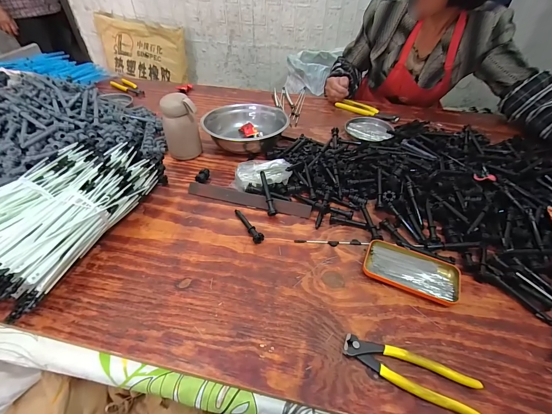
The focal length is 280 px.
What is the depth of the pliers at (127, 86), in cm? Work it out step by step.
Edge pixels: (110, 80), (144, 95)
Physical size across the line of sight ≈ 13.1 cm
Apparent size = √((144 - 110)² + (95 - 80)²) = 37 px
Distance from the camera = focal length · physical size / apparent size = 280 · 13.1 / 37 = 99.1 cm
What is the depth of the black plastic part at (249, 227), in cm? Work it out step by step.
Edge pixels: (234, 211), (263, 240)
Physical size across the line of sight ≈ 7.8 cm
Apparent size = √((263 - 234)² + (240 - 211)²) = 41 px
Distance from the camera = focal length · physical size / apparent size = 280 · 7.8 / 41 = 53.3 cm
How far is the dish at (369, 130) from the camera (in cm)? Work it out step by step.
Edge pixels: (345, 124), (393, 130)
Physical size across the line of sight ≈ 13.8 cm
Apparent size = √((393 - 345)² + (130 - 124)²) = 48 px
Distance from the camera = focal length · physical size / apparent size = 280 · 13.8 / 48 = 80.5 cm
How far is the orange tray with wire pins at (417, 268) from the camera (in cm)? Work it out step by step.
Edge pixels: (365, 255), (460, 289)
Physical size across the line of sight ≈ 16.4 cm
Apparent size = √((460 - 365)² + (289 - 255)²) = 101 px
Distance from the camera = focal length · physical size / apparent size = 280 · 16.4 / 101 = 45.5 cm
